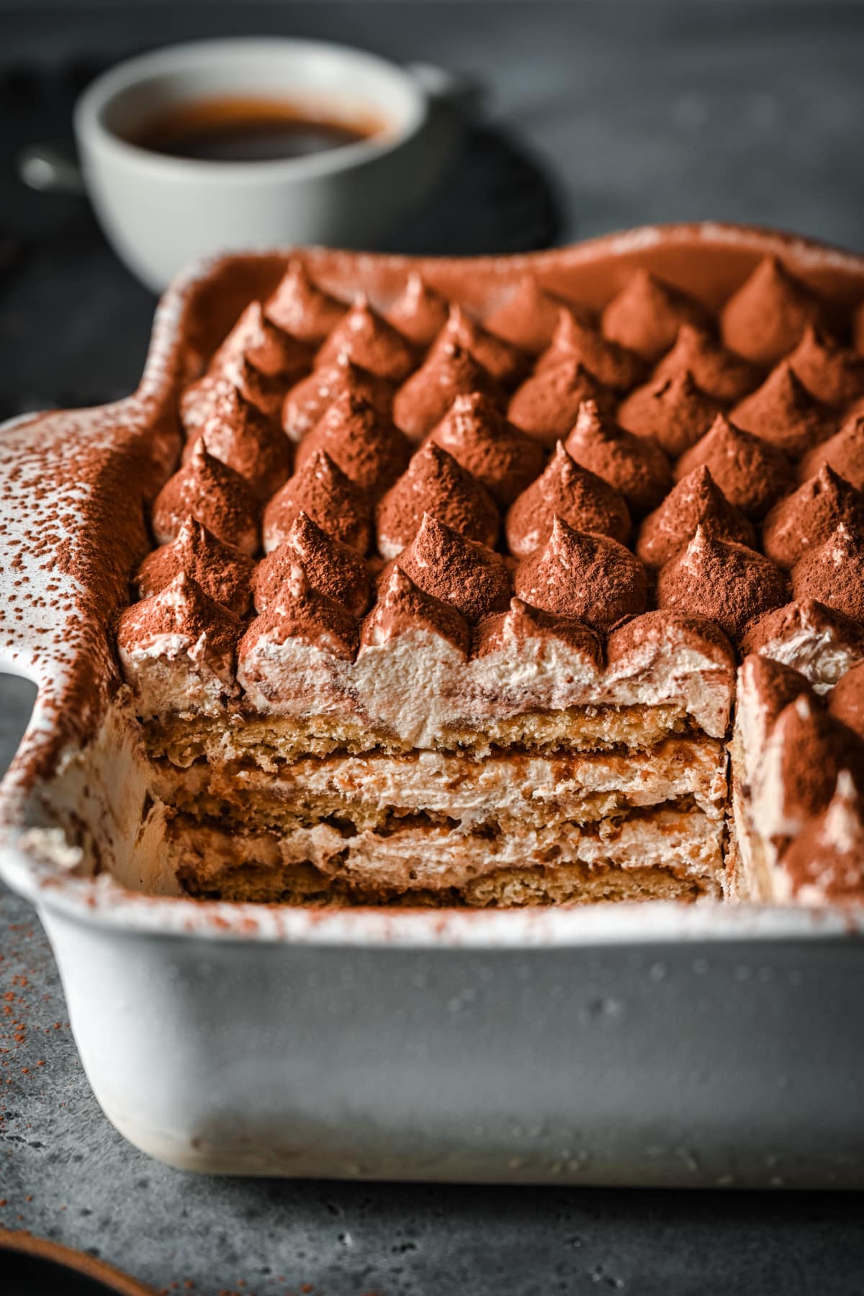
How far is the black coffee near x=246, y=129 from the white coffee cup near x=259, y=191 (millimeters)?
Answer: 55 mm
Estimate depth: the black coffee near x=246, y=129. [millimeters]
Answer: 612 mm
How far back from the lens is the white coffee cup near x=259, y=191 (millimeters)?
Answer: 564 mm
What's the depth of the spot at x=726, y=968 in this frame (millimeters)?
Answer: 373 mm
